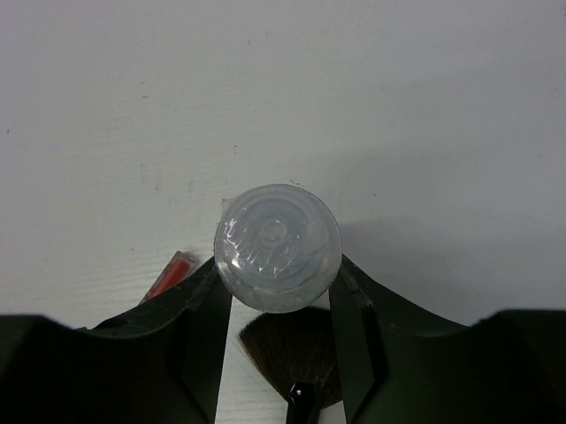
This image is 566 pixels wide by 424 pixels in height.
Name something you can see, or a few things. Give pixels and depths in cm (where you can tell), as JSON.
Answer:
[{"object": "red lip tube", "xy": [167, 276], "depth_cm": 20.0}, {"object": "black brush", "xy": [295, 352], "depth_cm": 18.4}, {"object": "small clear bottle", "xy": [277, 248]}]

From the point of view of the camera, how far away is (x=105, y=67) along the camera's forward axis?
0.247 m

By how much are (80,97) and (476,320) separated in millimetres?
288

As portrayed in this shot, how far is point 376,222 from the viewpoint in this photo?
0.655 ft

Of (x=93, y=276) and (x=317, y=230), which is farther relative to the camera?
(x=93, y=276)

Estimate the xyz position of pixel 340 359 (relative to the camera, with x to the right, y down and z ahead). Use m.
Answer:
(0.021, 0.052, 0.121)

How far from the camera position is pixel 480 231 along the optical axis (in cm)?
19.1

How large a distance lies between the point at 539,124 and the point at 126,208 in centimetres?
25.4

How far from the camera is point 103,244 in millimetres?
218

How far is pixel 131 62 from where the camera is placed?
9.64 inches

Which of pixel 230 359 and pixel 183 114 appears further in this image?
pixel 183 114

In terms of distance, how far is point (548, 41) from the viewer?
0.209 meters

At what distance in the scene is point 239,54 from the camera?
0.235 meters

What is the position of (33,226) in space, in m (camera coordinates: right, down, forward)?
(-0.163, 0.010, 0.227)

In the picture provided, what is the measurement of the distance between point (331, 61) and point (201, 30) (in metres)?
0.095

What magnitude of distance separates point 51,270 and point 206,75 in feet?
0.531

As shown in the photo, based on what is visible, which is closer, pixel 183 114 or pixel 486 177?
pixel 486 177

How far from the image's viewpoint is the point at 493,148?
0.655ft
